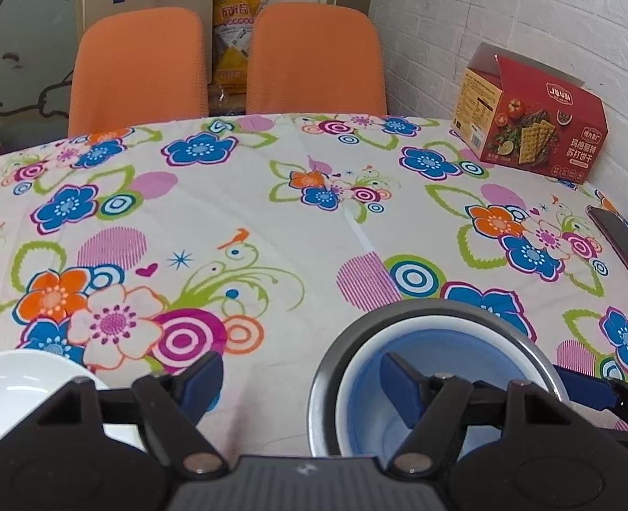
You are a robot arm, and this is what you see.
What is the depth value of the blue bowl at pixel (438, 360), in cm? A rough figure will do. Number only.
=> 18
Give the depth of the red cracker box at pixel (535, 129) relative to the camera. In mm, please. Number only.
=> 419
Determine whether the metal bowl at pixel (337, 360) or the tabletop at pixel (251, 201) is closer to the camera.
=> metal bowl
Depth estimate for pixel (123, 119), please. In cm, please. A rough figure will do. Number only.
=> 76
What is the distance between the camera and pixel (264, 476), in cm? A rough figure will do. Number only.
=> 5
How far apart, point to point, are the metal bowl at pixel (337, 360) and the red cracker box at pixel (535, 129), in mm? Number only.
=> 460
